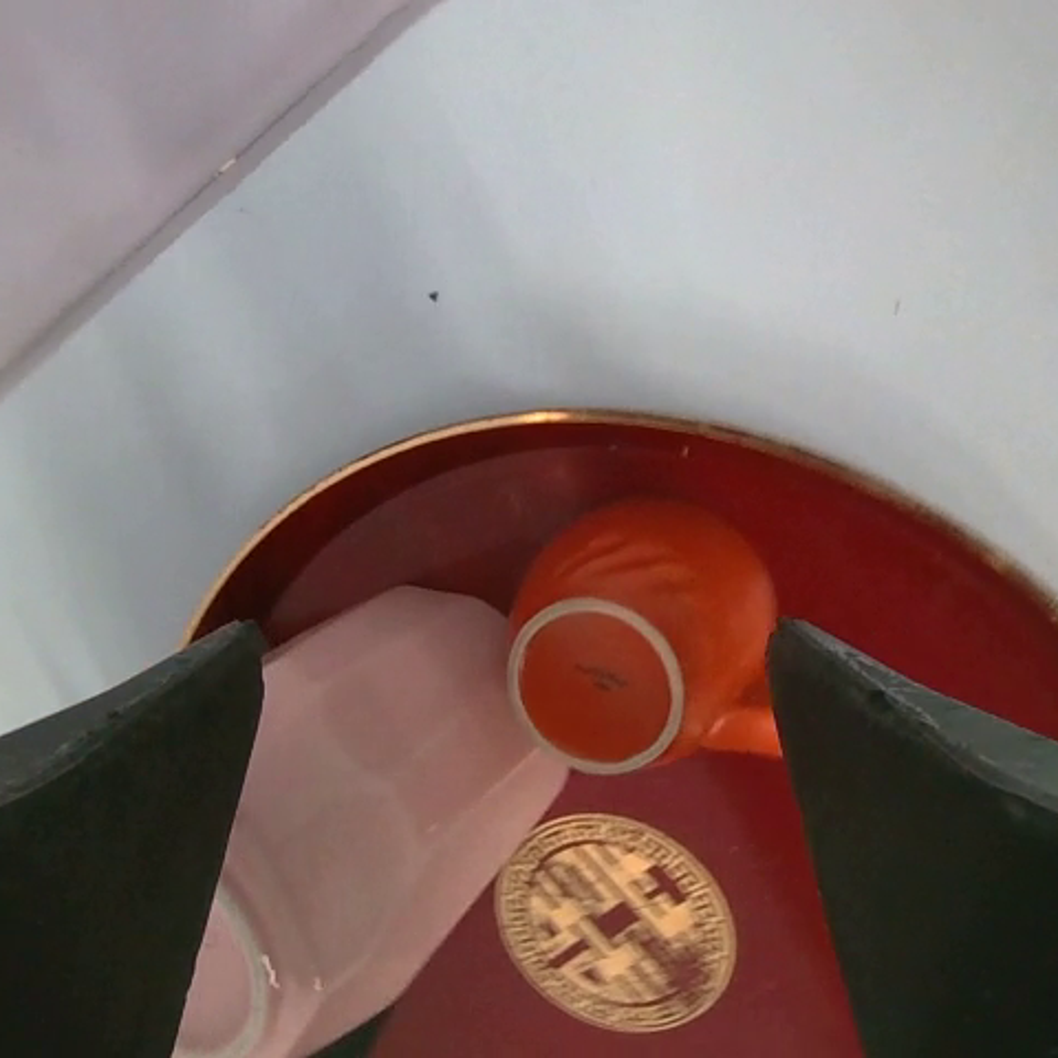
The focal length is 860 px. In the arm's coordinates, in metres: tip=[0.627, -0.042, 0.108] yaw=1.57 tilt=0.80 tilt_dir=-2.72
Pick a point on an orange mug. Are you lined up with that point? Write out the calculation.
Orange mug: pixel (642, 618)
Spot straight below the gripper: (574, 597)
Error right in the image ≈ 0.014 m
Error up in the image ≈ -0.004 m
Image right, in the arm's axes = (cos(yaw), sin(yaw)) = (cos(1.57), sin(1.57)) = (0.001, 1.000)
Image up, in the arm's axes = (-sin(yaw), cos(yaw)) = (-1.000, 0.001)
Move = error right × image right + error up × image up = 0.014 × (0.001, 1.000) + (-0.004) × (-1.000, 0.001) = (0.004, 0.014) m
Target = tip + move = (0.627, -0.042) + (0.004, 0.014) = (0.631, -0.028) m
Distance to move = √(0.004² + 0.014²) = 0.015 m
Lined up (within 0.02 m)? 0.015 < 0.02, so yes
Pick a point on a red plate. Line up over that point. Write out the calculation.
Red plate: pixel (609, 948)
Spot straight below the gripper: (574, 597)
Error right in the image ≈ -0.010 m (measured in the arm's xy plane; from this camera angle, the point appears right of the landing spot)
Error up in the image ≈ -0.121 m
Image right, in the arm's axes = (cos(yaw), sin(yaw)) = (cos(1.57), sin(1.57)) = (0.001, 1.000)
Image up, in the arm's axes = (-sin(yaw), cos(yaw)) = (-1.000, 0.001)
Move = error right × image right + error up × image up = -0.010 × (0.001, 1.000) + (-0.121) × (-1.000, 0.001) = (0.121, -0.010) m
Target = tip + move = (0.627, -0.042) + (0.121, -0.010) = (0.748, -0.052) m
Distance to move = √(0.121² + (-0.010)²) = 0.121 m
Lined up already (within 0.02 m)? 0.121 ≥ 0.02, so no
